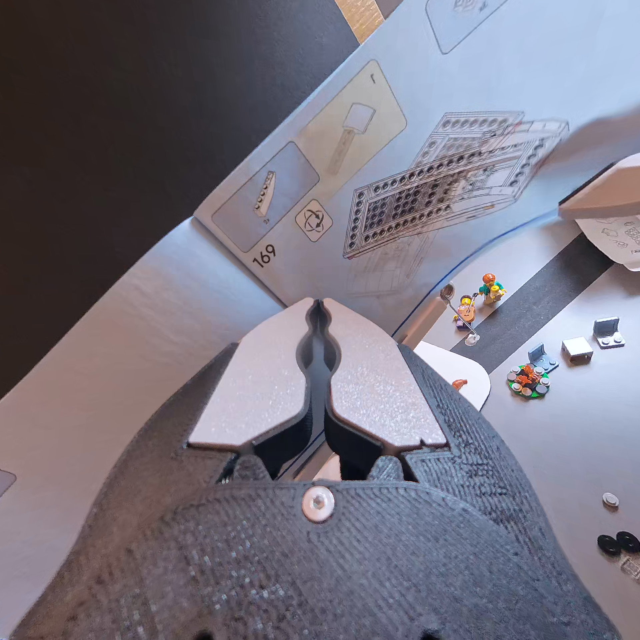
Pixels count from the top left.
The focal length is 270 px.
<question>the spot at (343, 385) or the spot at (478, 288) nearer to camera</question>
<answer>Should be the spot at (343, 385).</answer>
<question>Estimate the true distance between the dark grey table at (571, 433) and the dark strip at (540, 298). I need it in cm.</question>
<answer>Estimated: 14.3 centimeters.</answer>
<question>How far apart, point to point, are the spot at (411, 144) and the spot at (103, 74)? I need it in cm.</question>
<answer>Around 13.0 centimeters.</answer>
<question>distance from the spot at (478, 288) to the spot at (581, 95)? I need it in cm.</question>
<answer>They're about 25.0 centimeters apart.</answer>
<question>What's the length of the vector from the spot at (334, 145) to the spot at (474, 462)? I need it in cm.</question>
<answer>approx 13.5 centimeters</answer>
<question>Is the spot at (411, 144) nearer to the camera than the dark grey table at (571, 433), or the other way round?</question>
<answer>The spot at (411, 144), it seems.</answer>
